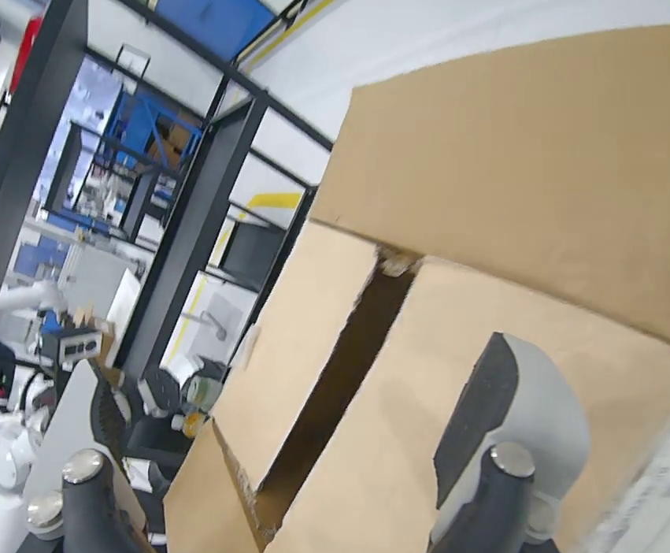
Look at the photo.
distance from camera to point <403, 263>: 26.8 cm
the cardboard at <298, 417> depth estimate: 28.2 cm
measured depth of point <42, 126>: 67.9 cm
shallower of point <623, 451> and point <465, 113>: point <623, 451>
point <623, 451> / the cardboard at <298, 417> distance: 20.7 cm
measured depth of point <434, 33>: 176.5 cm
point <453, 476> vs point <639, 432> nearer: point <453, 476>
